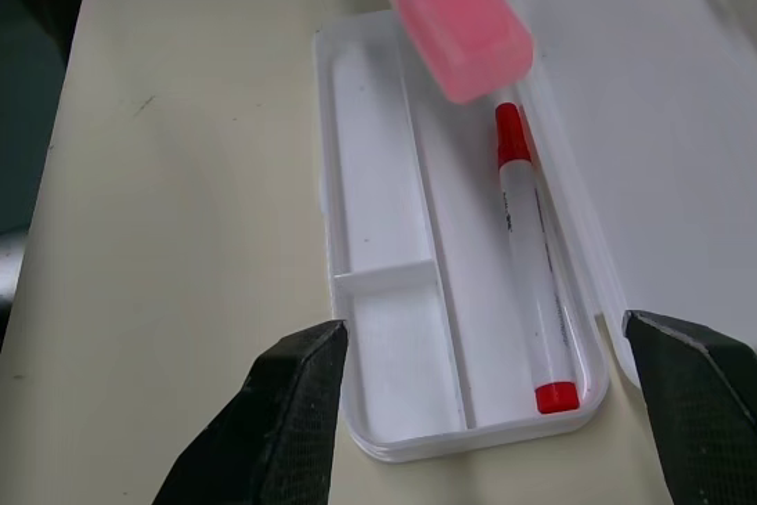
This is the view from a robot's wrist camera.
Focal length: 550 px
What depth would a depth sensor at the camera report for the red marker seen at x=543, y=318 (inches)? Round it. Say it as you would aloud.
Answer:
Eight inches.
Can you tell how far the pink highlighter seen at x=468, y=35 is from the camera (inches)? Round it. Say it as you would aloud.
Answer:
Six inches.
